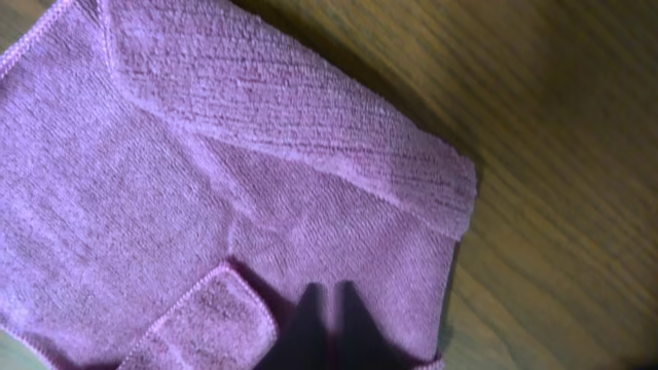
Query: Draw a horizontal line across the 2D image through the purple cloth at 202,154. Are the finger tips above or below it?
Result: below
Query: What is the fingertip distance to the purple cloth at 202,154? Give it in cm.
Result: 10.7
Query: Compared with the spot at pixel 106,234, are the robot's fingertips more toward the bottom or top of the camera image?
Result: bottom
